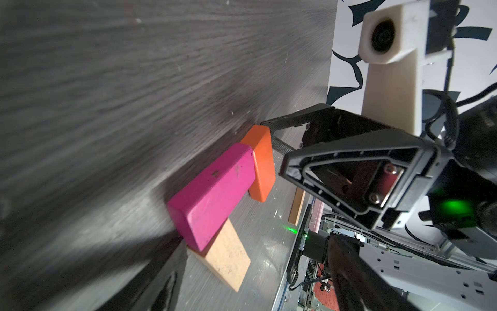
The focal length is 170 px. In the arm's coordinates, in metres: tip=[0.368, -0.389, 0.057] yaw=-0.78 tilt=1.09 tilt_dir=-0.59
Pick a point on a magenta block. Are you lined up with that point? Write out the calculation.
Magenta block: at (201, 206)
Spot straight below the gripper: (223, 234)
Gap right in the image ≈ -0.015 m
Gap up in the image ≈ 0.028 m
Image right, in the arm's axes = (cos(yaw), sin(yaw)) = (cos(-0.78), sin(-0.78)) = (0.711, -0.703)
Image up, in the arm's axes = (-sin(yaw), cos(yaw)) = (0.703, 0.711)
Move = gap right · image right + gap up · image up = -0.015 · (0.711, -0.703) + 0.028 · (0.703, 0.711) = (0.009, 0.030) m
New position = tip + move = (0.368, -0.389) + (0.009, 0.030) = (0.377, -0.359) m
Length of the move = √(0.009² + 0.030²) = 0.031 m
Lined up (within 0.02 m)? 0.031 ≥ 0.02, so no
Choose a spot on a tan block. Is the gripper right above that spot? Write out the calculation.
Tan block: at (225, 257)
Spot straight below the gripper: (223, 234)
Gap right in the image ≈ 0.001 m
Gap up in the image ≈ -0.018 m
Image right, in the arm's axes = (cos(yaw), sin(yaw)) = (cos(-0.78), sin(-0.78)) = (0.711, -0.703)
Image up, in the arm's axes = (-sin(yaw), cos(yaw)) = (0.703, 0.711)
Move = gap right · image right + gap up · image up = 0.001 · (0.711, -0.703) + (-0.018) · (0.703, 0.711) = (-0.012, -0.014) m
New position = tip + move = (0.368, -0.389) + (-0.012, -0.014) = (0.356, -0.403) m
Length of the move = √((-0.012)² + (-0.014)²) = 0.018 m
Lined up (within 0.02 m)? 0.018 < 0.02, so yes
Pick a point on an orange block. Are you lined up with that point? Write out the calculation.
Orange block: at (257, 137)
Spot straight below the gripper: (223, 234)
Gap right in the image ≈ 0.042 m
Gap up in the image ≈ 0.047 m
Image right, in the arm's axes = (cos(yaw), sin(yaw)) = (cos(-0.78), sin(-0.78)) = (0.711, -0.703)
Image up, in the arm's axes = (-sin(yaw), cos(yaw)) = (0.703, 0.711)
Move = gap right · image right + gap up · image up = 0.042 · (0.711, -0.703) + 0.047 · (0.703, 0.711) = (0.063, 0.004) m
New position = tip + move = (0.368, -0.389) + (0.063, 0.004) = (0.431, -0.385) m
Length of the move = √(0.063² + 0.004²) = 0.063 m
Lined up (within 0.02 m)? 0.063 ≥ 0.02, so no
